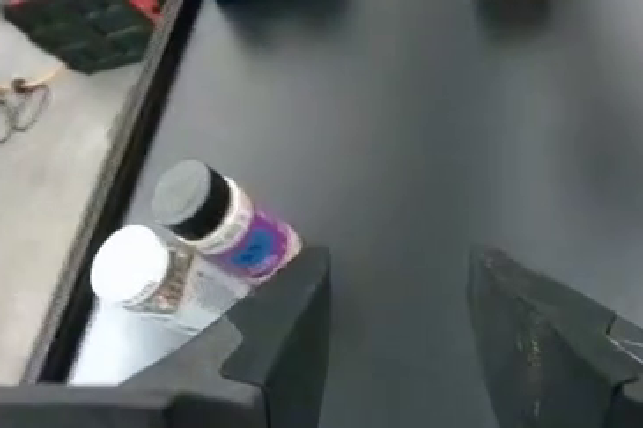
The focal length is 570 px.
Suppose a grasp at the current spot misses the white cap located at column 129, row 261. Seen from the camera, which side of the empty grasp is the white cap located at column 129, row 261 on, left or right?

Left.

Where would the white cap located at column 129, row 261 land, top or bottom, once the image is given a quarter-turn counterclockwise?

Bottom.

